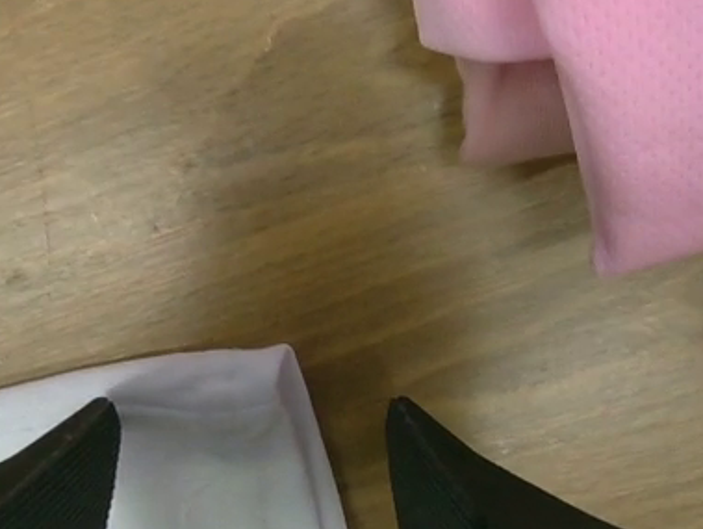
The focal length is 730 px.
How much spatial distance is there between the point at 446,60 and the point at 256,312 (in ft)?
0.20

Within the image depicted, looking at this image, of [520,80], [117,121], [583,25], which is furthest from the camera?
[117,121]

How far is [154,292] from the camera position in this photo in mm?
148

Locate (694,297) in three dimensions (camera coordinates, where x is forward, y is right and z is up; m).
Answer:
(0.148, 0.066, -0.007)

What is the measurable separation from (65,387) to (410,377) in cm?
7.4

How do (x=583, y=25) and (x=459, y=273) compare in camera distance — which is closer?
(x=583, y=25)

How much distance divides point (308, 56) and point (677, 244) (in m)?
0.07

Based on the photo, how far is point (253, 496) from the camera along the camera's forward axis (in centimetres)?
15.6

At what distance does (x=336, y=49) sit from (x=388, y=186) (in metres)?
0.03

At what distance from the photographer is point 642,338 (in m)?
0.15

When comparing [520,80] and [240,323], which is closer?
[520,80]

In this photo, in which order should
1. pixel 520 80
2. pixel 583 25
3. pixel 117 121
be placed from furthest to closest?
1. pixel 117 121
2. pixel 520 80
3. pixel 583 25

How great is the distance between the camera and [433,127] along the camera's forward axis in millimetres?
143

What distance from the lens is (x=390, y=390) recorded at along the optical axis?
152 millimetres

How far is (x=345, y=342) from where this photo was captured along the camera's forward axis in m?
0.15

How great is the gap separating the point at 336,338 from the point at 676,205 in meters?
0.07

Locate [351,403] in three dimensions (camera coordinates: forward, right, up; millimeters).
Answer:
(152, 0, -29)

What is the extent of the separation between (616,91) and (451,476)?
5.4 centimetres

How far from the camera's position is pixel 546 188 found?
0.475 ft

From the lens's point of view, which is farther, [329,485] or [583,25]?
[329,485]

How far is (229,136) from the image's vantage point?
0.468ft

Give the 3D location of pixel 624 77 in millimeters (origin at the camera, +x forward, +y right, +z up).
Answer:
(94, 33, 23)

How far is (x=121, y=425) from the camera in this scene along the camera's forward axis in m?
0.15
